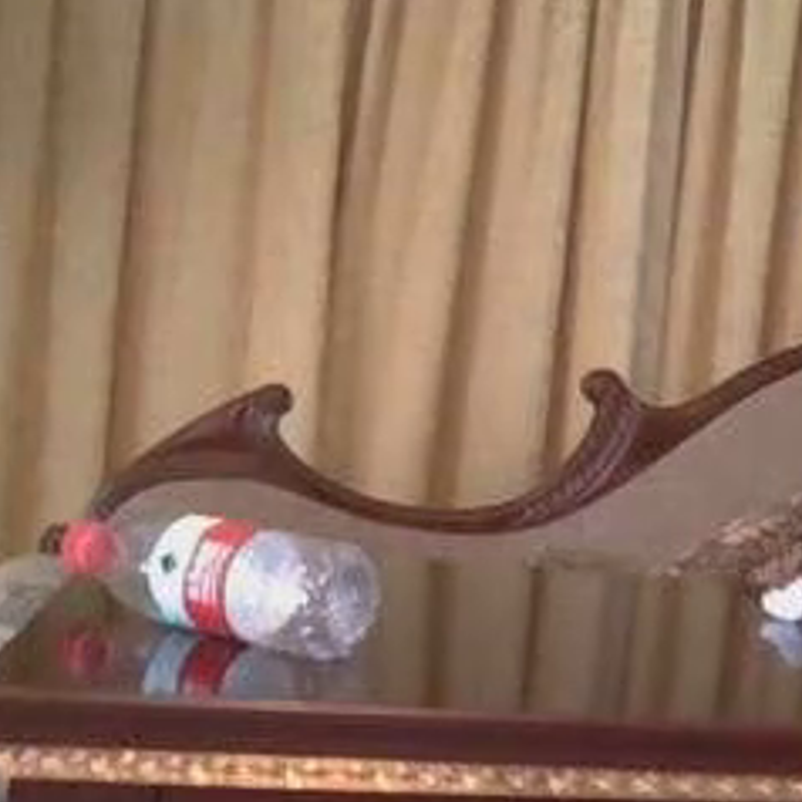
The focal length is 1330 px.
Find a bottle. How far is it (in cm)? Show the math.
Pixel: (197, 571)
Opposite edges: (208, 631), (231, 519)
Size in pixels = √((231 − 208)² + (631 − 519)²) = 114 px
True size ≈ 6.3 cm
Depth = focal length × true size / size in pixels = 1330 × 6.3 / 114 = 73.5 cm
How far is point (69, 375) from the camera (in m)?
2.617
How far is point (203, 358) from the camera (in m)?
2.685
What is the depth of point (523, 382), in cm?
279.1
